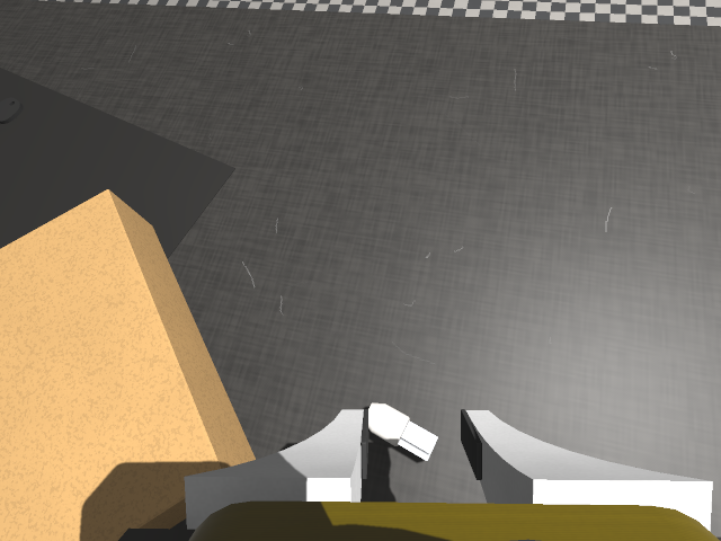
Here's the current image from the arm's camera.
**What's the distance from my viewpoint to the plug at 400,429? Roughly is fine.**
Around 19 centimeters.

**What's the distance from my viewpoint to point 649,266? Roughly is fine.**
Around 22 centimeters.

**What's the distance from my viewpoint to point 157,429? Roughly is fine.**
Around 18 centimeters.

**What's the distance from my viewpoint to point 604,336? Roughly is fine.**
Around 21 centimeters.

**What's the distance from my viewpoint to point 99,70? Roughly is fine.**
Around 34 centimeters.

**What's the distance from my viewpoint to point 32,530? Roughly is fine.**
Around 17 centimeters.

